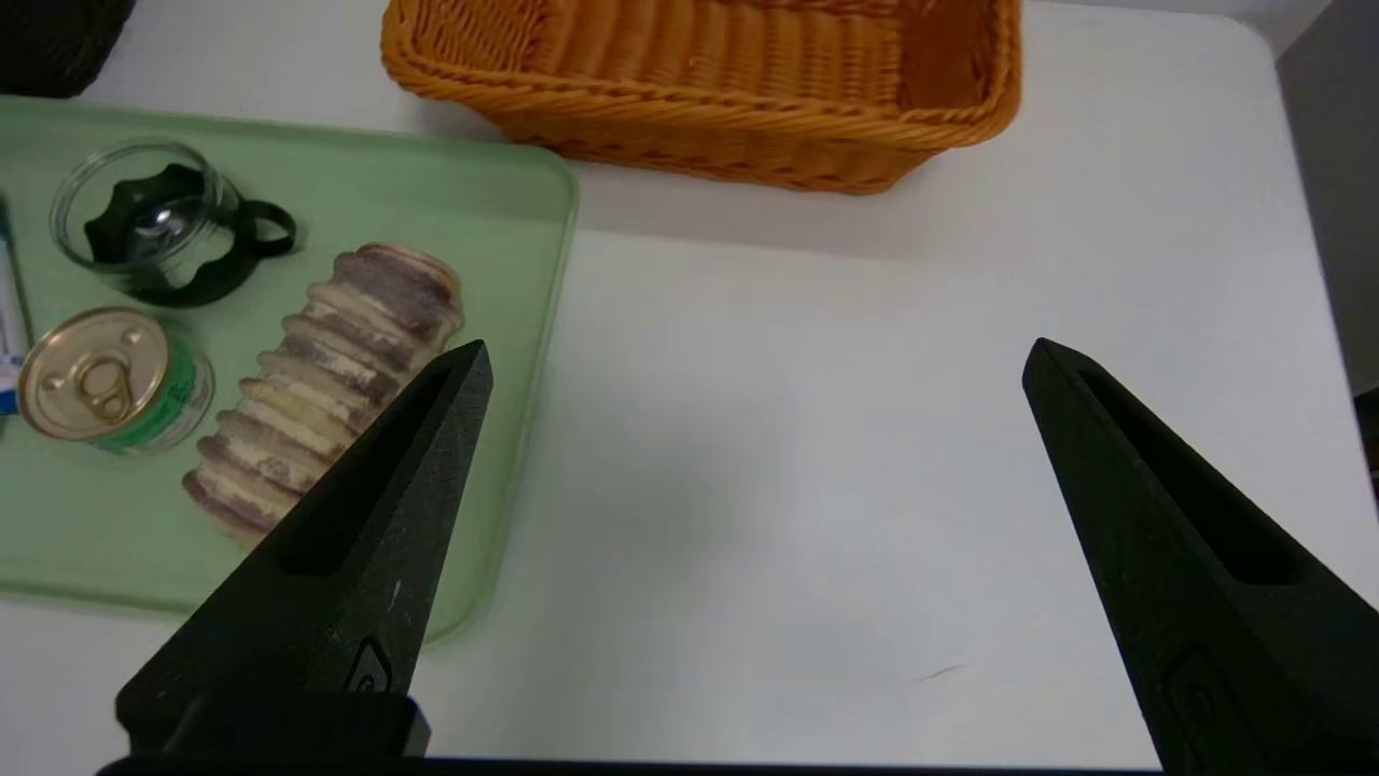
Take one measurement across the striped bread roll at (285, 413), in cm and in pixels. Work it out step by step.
Real size ~ 14.8 cm
Opposite edges: (199, 504), (433, 258)
Size in pixels = sqrt((433 - 199)**2 + (504 - 258)**2) = 340 px
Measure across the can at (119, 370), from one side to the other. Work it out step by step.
Real size ~ 6.6 cm
Opposite edges: (99, 448), (136, 311)
Size in pixels = sqrt((136 - 99)**2 + (448 - 311)**2) = 142 px
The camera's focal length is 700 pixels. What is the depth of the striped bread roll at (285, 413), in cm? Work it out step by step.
Distance from the camera = focal length * real size / size in pixels = 700 * 14.8 / 340 = 30.5 cm
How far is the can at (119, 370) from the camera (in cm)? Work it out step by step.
Distance from the camera = focal length * real size / size in pixels = 700 * 6.6 / 142 = 32.5 cm
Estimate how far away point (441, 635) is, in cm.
30.7
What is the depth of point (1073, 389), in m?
0.102
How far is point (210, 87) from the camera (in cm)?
42.5
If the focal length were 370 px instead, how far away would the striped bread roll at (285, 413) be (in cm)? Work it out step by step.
Distance from the camera = focal length * real size / size in pixels = 370 * 14.8 / 340 = 16.1 cm
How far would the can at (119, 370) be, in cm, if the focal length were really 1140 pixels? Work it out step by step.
Distance from the camera = focal length * real size / size in pixels = 1140 * 6.6 / 142 = 53.0 cm
